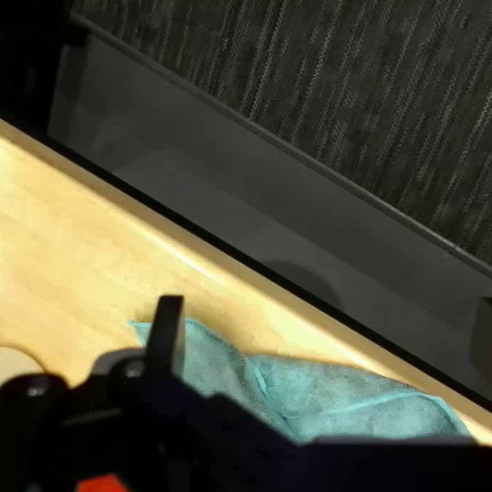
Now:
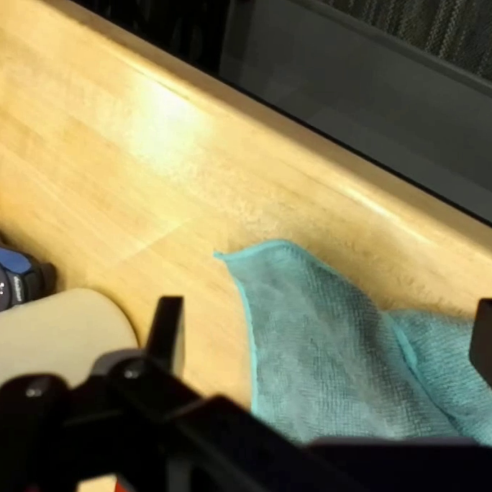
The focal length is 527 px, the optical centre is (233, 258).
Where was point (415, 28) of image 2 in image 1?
[230, 92]
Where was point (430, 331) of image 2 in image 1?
[273, 368]
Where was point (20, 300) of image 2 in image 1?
out of view
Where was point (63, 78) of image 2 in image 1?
out of view
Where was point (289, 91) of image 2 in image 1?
[120, 133]
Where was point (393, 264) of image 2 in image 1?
[251, 327]
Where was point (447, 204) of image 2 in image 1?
[279, 287]
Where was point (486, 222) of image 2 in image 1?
[301, 297]
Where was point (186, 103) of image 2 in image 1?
[106, 214]
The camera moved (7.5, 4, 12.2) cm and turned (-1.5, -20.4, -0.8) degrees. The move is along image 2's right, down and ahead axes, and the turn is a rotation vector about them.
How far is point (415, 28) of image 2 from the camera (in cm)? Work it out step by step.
In image 1: (230, 92)
Lens distortion: small
With the camera's turn undone = (230, 92) rotated by (1.5, 20.4, 0.8) degrees = (429, 66)
Disparity in y = 66 - 28 = 38 px
Pixels from centre = 66 - 258 = -192 px
Depth = (focal length · move down - pixels from centre · move ahead) / disparity = (527 · 4 - (-192) · 12.2) / 38 = (2108 - (-2342.4)) / 38 = 4450.4 / 38 = 117.1 cm
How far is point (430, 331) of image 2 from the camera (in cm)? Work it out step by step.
In image 1: (273, 368)
Lens distortion: small
With the camera's turn undone = (273, 368) rotated by (1.5, 20.4, 0.8) degrees = (473, 365)
Disparity in x = 473 - 430 = 43 px
Pixels from centre = 473 - 233 = 240 px
Depth = (focal length · move right - pixels from centre · move ahead) / disparity = (527 · 7.5 - 240 · 12.2) / 43 = (3952.5 - 2928) / 43 = 1024.5 / 43 = 23.8 cm
